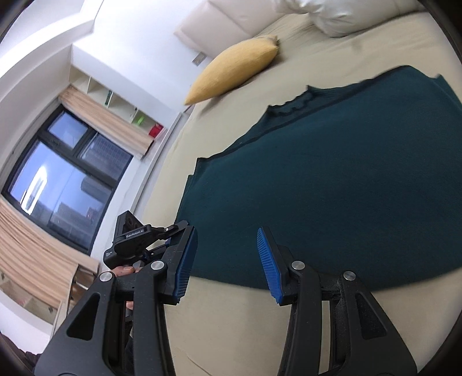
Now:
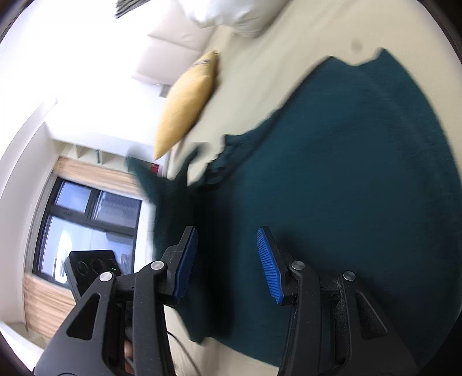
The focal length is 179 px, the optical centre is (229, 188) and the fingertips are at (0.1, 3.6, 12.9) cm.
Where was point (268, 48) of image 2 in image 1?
[349, 46]
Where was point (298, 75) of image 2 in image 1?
[380, 70]
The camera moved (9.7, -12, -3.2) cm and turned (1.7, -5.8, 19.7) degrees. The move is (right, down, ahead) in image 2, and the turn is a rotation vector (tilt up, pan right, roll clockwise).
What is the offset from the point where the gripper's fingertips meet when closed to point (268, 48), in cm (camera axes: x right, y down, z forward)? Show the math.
Match in image 1: (349, 46)
Lens distortion: too large to triangulate
Depth ≈ 20.6 cm
Right of the camera ≈ 5.8 cm
Down from the camera ≈ -21.2 cm
From the fingertips = (right, down, depth) - fingertips = (5.8, -21.2, 20.6) - (0.1, 3.6, 12.9) = (5.7, -24.8, 7.7) cm
Would closing now pinch that exact spot? no
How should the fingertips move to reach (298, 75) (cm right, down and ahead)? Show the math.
Match in image 1: (380, 70)
Lens distortion: too large to triangulate
Depth ≈ 14.1 cm
Right of the camera ≈ 6.8 cm
Down from the camera ≈ -11.0 cm
From the fingertips = (right, down, depth) - fingertips = (6.8, -11.0, 14.1) - (0.1, 3.6, 12.9) = (6.7, -14.6, 1.2) cm
Would closing now pinch that exact spot? no
